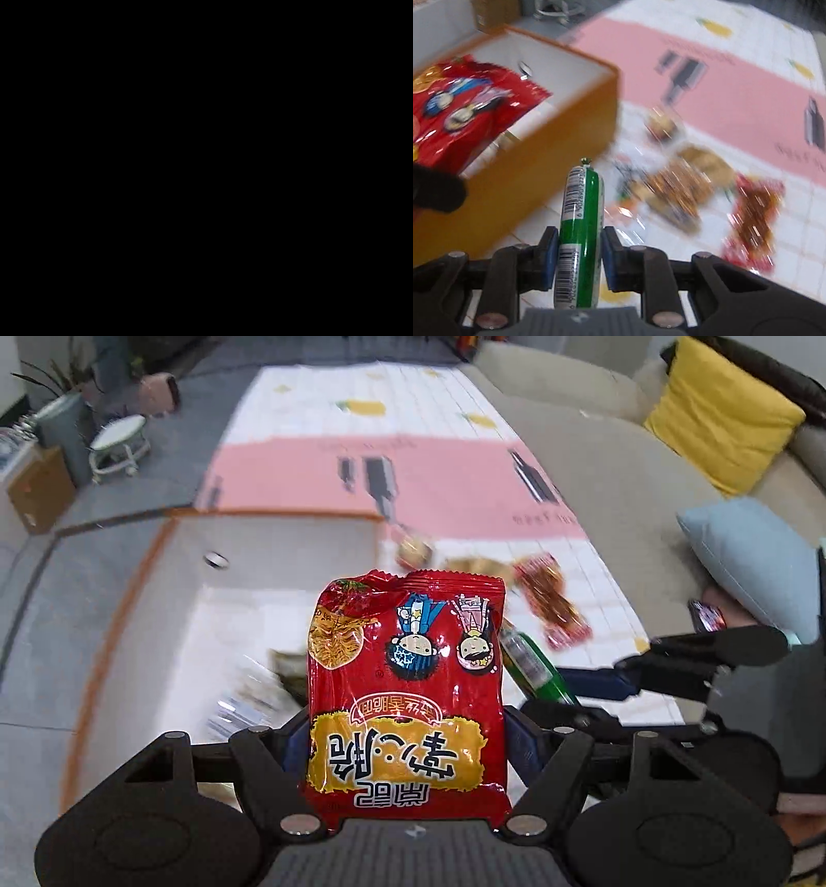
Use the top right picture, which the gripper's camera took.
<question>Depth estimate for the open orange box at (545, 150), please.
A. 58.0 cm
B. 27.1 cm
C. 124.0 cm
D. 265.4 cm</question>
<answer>B.</answer>
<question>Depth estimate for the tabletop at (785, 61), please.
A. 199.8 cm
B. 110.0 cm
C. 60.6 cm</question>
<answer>C.</answer>
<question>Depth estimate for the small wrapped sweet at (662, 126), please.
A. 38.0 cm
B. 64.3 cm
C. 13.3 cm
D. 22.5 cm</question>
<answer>A.</answer>
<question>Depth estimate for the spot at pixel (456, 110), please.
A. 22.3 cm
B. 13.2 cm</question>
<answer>B.</answer>
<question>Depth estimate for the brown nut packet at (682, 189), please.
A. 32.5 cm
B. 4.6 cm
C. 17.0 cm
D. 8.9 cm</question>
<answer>A.</answer>
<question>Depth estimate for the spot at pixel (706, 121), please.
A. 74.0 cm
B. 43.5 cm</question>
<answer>B.</answer>
